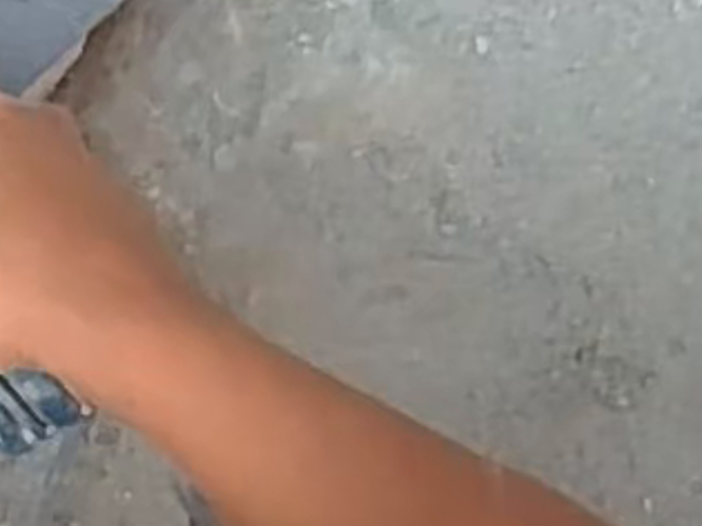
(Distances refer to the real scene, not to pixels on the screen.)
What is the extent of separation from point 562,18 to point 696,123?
0.082m

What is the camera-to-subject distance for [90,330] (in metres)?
0.384

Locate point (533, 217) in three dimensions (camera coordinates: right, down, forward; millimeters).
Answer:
(80, -21, 649)

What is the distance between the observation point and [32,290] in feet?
1.272

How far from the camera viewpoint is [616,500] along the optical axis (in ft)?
2.182

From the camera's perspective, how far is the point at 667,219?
67.1 centimetres

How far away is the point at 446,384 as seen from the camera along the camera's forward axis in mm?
640

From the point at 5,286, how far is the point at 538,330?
31.5 cm

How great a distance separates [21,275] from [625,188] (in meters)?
0.348

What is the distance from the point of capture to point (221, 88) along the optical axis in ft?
2.049

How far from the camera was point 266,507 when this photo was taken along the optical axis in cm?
37.0

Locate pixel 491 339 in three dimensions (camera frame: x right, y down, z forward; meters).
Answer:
(0.061, 0.034, 0.646)

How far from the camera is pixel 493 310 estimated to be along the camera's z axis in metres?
0.647

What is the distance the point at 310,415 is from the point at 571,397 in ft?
1.004

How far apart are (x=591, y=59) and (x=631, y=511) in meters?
0.204

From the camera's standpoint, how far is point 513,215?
64.7 centimetres

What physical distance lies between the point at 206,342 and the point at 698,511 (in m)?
0.365

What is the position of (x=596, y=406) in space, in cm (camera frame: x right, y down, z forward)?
(10.8, 6.4, 66.0)
